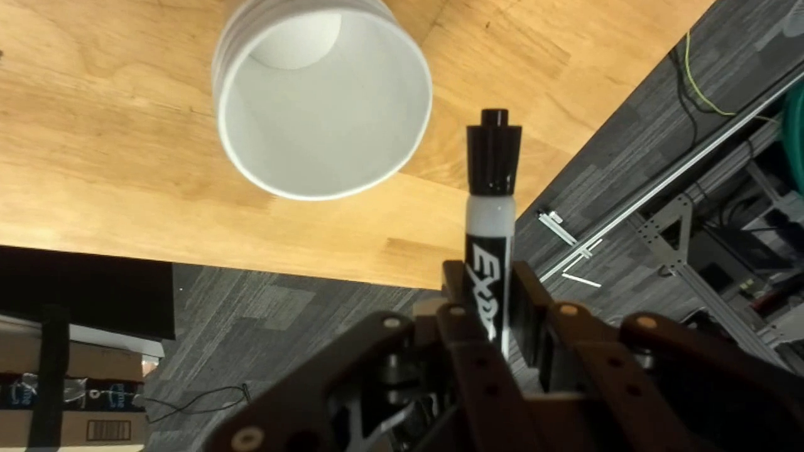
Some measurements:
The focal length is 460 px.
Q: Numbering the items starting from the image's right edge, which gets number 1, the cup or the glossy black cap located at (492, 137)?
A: the glossy black cap
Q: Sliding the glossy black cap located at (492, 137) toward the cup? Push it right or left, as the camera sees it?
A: left
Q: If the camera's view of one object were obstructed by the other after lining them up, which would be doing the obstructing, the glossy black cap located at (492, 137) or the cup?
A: the glossy black cap
